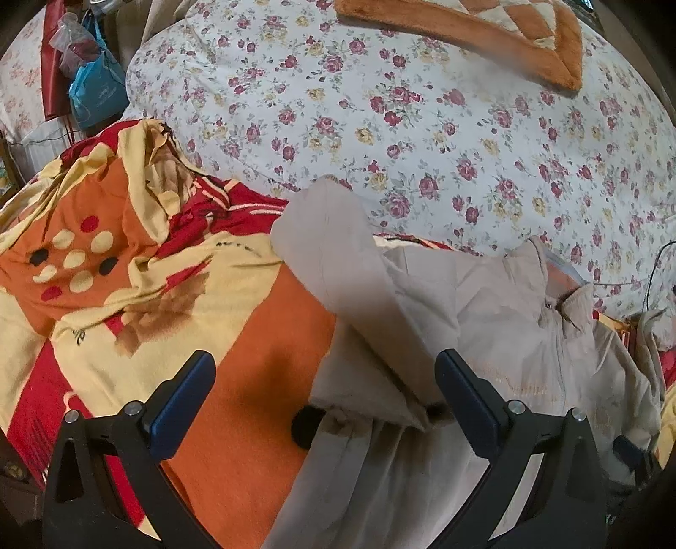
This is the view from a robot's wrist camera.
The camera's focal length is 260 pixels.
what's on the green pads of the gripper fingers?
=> the pads are blue, not green
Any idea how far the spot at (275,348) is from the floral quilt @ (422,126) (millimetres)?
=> around 309 mm
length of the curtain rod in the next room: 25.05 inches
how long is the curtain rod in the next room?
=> the curtain rod is 25.05 inches long.
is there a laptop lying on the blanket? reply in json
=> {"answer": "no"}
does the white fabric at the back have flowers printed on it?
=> yes, it has a flower print all over it.
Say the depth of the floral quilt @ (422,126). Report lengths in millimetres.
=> around 278 mm
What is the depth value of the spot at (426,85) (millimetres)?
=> around 261 mm
